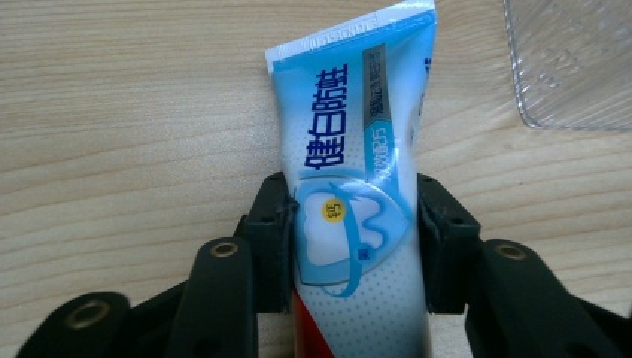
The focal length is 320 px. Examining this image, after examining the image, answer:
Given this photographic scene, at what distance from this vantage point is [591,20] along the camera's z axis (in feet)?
0.431

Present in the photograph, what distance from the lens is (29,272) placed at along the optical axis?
4.14 inches

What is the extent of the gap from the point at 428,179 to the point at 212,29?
10.1 cm

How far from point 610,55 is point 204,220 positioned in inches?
6.54

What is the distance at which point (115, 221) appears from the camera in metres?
0.110

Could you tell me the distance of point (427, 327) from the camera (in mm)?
70

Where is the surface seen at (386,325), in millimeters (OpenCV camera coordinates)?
(16, 34, 75)

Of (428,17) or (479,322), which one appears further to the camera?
(428,17)

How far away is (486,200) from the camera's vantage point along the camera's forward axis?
117mm

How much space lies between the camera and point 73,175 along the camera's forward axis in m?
0.113

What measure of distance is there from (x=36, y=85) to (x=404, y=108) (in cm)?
13.3

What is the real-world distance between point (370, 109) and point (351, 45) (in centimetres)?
2.4

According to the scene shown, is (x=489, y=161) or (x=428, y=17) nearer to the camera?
(x=428, y=17)

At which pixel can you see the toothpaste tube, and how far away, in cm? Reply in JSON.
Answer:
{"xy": [355, 172], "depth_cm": 8.5}

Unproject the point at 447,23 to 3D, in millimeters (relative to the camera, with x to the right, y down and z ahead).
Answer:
(55, -65, 133)

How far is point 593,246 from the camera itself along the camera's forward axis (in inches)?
4.53

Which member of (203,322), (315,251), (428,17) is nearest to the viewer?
(203,322)

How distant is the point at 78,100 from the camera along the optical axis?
0.119 meters
